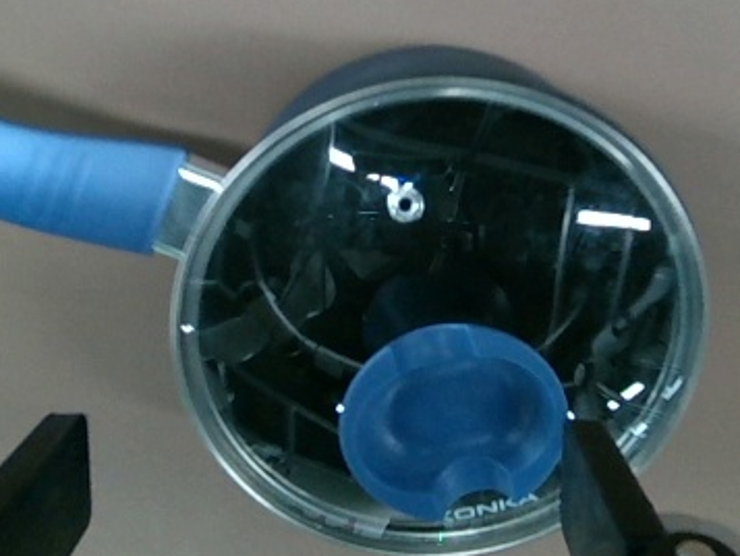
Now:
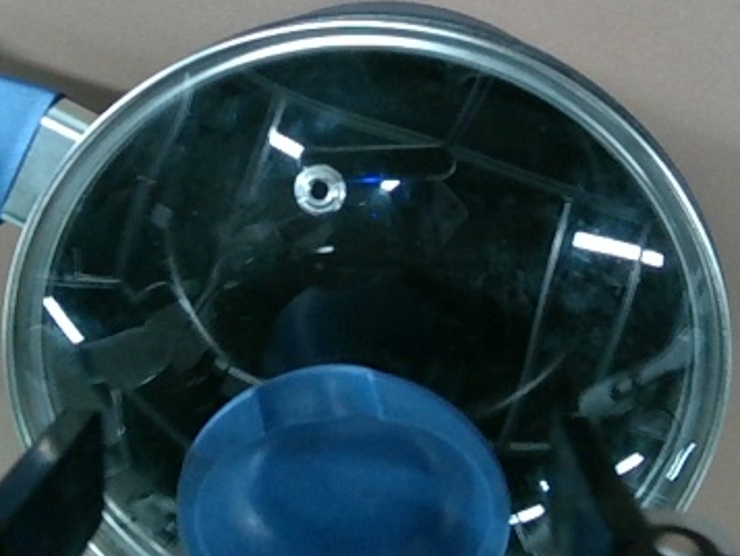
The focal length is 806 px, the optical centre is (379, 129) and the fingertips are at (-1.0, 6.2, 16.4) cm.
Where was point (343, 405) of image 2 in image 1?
[450, 350]
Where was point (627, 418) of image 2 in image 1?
[627, 353]
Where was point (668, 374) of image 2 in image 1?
[653, 308]
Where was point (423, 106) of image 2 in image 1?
[460, 130]
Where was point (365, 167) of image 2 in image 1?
[424, 177]
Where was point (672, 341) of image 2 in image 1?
[651, 280]
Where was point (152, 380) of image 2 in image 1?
[254, 355]
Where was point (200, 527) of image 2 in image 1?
[357, 446]
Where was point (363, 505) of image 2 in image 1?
[465, 418]
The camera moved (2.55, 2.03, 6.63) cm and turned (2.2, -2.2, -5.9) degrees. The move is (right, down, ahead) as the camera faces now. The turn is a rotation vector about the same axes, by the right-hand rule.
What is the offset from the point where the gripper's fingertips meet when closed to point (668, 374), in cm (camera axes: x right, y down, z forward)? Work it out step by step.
In image 1: (653, 308)
Lens distortion: small
Without the rotation = (653, 308) rotated by (-2.2, 2.2, 5.9) degrees = (669, 373)
Shift in x = 669 - 668 = 1 px, too small to triangulate
Depth by eye ≈ 19.2 cm
Right of the camera = (x - centre x) · depth / focal length = (668 - 379) · 19.2 / 806 = 6.9 cm
Down from the camera = (y - centre y) · depth / focal length = (374 - 129) · 19.2 / 806 = 5.8 cm
From the fingertips = (right, down, depth) - fingertips = (6.9, 5.8, 19.2) - (-1.0, 6.2, 16.4) = (7.9, -0.4, 2.8) cm
Is that point where the fingertips would close? no
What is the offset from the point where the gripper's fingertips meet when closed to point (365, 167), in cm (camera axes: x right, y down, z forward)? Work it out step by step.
In image 1: (424, 177)
Lens distortion: small
Without the rotation = (424, 177) rotated by (-2.2, 2.2, 5.9) degrees = (448, 214)
Shift in x = 448 - 365 = 83 px
Pixels from centre = 448 - 379 = 69 px
Depth = (focal length · move right - pixels from centre · move ahead) / shift = (806 · 2.55 - 69 · 6.63) / 83 = (2055.3 - 457.47) / 83 = 1597.83 / 83 = 19.3 cm
Right of the camera = (x - centre x) · depth / focal length = (365 - 379) · 19.3 / 806 = -0.3 cm
Down from the camera = (y - centre y) · depth / focal length = (167 - 129) · 19.3 / 806 = 0.9 cm
From the fingertips = (right, down, depth) - fingertips = (-0.3, 0.9, 19.3) - (-1.0, 6.2, 16.4) = (0.7, -5.3, 2.9) cm
Is that point where the fingertips would close? no
